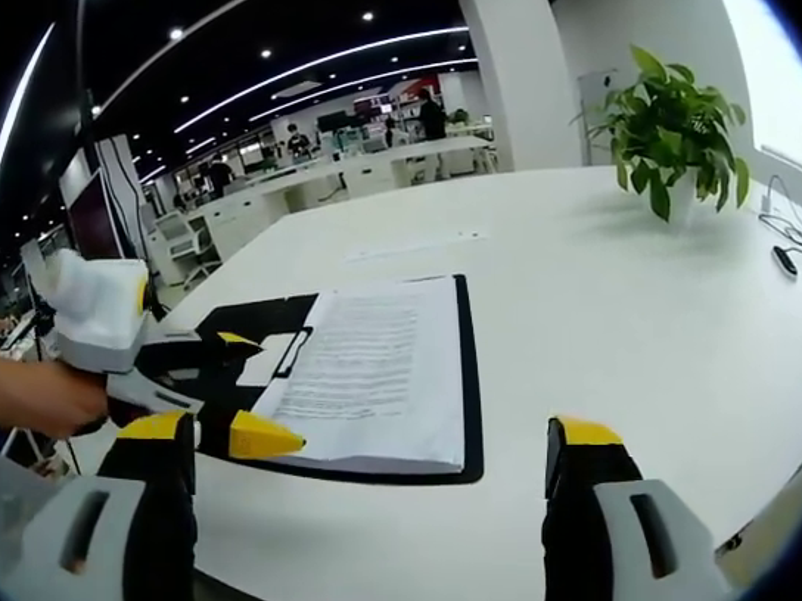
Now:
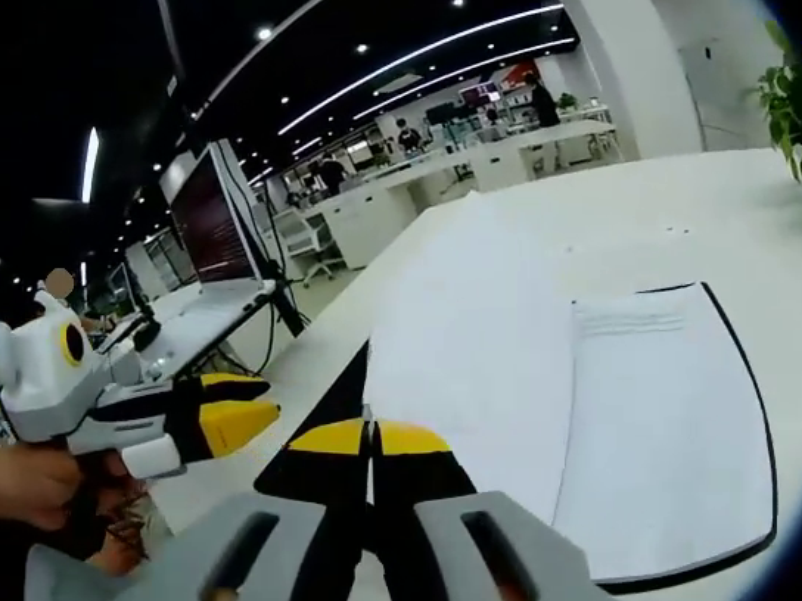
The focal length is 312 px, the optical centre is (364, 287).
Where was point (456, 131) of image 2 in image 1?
[344, 140]
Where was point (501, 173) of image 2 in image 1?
[371, 183]
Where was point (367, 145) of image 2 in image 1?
[260, 147]
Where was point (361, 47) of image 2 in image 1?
[266, 53]
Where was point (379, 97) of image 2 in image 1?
[276, 102]
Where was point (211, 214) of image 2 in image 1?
[99, 223]
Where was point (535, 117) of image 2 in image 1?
[422, 130]
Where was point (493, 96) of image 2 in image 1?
[385, 108]
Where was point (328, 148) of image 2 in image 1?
[221, 148]
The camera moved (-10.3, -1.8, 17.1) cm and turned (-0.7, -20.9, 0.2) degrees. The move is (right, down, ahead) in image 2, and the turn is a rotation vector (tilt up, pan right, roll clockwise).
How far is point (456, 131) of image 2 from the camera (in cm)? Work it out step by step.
Same point in image 1: (344, 140)
Lens distortion: too large to triangulate
Depth ≈ 471.8 cm
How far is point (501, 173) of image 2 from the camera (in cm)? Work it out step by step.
Same point in image 1: (371, 183)
Lens distortion: too large to triangulate
Depth ≈ 200.0 cm
